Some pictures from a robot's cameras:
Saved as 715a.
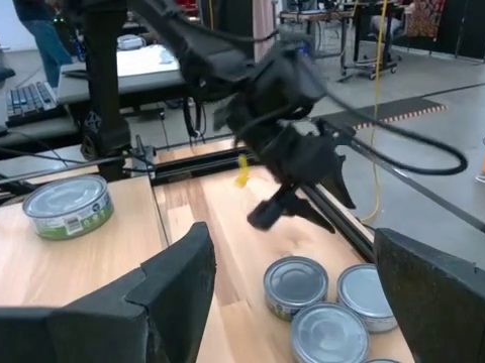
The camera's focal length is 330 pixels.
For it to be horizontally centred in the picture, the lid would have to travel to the left.
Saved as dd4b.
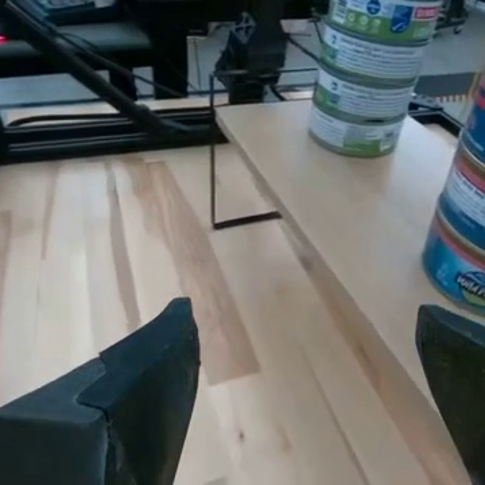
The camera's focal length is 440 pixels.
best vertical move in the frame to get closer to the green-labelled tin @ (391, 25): up
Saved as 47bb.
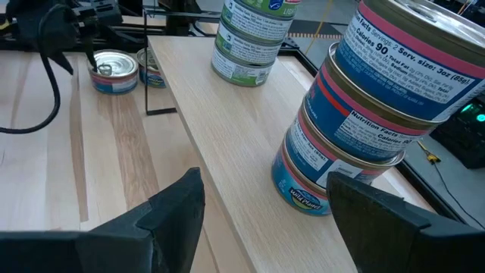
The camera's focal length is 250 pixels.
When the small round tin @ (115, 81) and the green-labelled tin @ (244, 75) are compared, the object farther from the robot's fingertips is the small round tin.
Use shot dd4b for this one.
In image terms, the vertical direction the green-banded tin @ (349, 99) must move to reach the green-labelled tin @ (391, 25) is up.
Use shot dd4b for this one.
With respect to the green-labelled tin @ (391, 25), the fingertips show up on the left side of the frame.
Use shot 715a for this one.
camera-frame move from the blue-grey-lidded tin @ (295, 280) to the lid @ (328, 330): 1.2 inches to the right, 1.5 inches down and 2.7 inches back
